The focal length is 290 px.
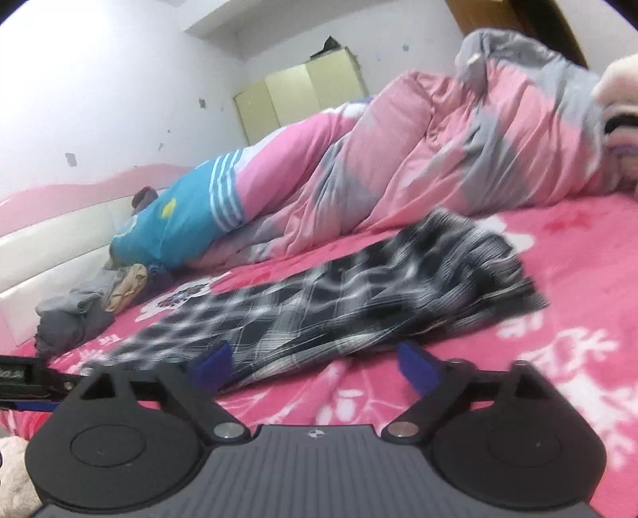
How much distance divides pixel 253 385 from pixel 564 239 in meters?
0.375

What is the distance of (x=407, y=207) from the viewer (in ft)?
1.756

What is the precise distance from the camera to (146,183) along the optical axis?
4.351 feet

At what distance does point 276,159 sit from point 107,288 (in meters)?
0.565

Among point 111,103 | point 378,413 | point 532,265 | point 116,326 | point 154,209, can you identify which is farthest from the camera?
point 111,103

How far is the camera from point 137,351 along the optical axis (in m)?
0.298

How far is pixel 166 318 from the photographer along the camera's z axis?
0.419m

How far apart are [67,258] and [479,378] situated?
1282 millimetres

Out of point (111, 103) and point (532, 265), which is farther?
point (111, 103)

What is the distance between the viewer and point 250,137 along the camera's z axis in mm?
2271

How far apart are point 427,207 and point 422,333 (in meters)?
0.388

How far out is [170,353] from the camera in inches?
10.25

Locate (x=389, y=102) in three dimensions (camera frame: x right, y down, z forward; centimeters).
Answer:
(17.3, -40.4, 60.9)

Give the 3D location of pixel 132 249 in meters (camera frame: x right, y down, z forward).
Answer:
(-0.523, -0.064, 0.729)

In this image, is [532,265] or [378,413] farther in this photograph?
[532,265]

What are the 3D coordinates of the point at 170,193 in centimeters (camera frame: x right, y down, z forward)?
(-41.5, -22.7, 75.8)

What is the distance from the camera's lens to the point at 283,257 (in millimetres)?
657

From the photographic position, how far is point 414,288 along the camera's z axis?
9.43 inches

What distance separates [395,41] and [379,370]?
2.761 meters

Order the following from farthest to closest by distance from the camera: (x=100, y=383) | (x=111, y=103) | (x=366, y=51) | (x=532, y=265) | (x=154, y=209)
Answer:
1. (x=366, y=51)
2. (x=111, y=103)
3. (x=154, y=209)
4. (x=532, y=265)
5. (x=100, y=383)

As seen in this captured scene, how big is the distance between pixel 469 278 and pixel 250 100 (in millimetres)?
2497

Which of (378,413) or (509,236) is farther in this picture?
(509,236)

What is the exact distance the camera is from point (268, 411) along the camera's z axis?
17.1cm
